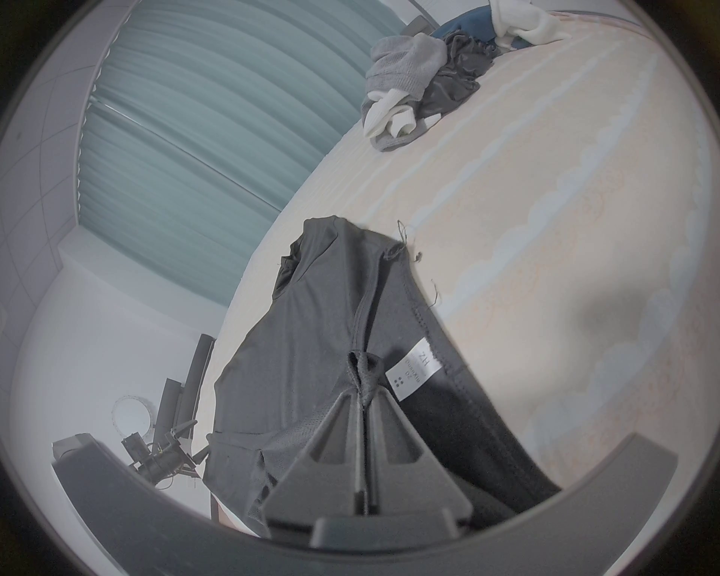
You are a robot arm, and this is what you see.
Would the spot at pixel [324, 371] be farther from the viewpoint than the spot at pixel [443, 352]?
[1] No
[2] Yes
2

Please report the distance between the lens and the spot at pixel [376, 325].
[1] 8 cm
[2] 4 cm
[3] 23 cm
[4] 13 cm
4

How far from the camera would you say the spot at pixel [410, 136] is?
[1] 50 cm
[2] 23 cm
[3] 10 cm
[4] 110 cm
2

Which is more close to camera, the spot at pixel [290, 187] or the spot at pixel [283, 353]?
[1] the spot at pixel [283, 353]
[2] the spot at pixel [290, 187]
1

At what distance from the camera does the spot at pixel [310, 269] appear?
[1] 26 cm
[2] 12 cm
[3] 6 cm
1

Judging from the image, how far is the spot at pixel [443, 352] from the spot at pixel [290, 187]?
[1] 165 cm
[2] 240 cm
1

